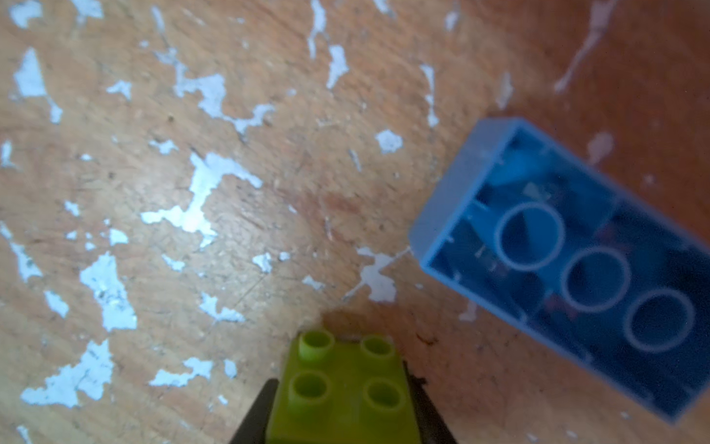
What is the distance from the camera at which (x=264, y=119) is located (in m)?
0.084

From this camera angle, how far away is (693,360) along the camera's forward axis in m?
0.076

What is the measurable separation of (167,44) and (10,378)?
0.115 m

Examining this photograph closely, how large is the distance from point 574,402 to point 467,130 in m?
0.085

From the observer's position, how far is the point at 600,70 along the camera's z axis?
80mm

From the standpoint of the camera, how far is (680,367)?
77 millimetres

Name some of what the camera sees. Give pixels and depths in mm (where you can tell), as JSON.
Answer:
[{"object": "blue brick", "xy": [594, 268]}, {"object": "lime brick", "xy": [342, 429], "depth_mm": 72}]

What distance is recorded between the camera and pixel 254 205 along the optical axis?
0.089m

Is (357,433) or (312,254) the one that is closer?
(357,433)

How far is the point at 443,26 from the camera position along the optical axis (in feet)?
0.255

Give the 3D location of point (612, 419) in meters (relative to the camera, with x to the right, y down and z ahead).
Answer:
(0.078, 0.056, 0.106)

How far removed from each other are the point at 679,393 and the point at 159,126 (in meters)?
0.135

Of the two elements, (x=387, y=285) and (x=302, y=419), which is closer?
(x=302, y=419)

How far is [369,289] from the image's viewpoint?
96 millimetres

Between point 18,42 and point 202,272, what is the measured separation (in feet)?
0.238

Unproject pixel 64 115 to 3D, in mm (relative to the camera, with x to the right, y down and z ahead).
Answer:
(-78, -27, 84)

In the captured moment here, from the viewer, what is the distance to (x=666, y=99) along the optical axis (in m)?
0.082
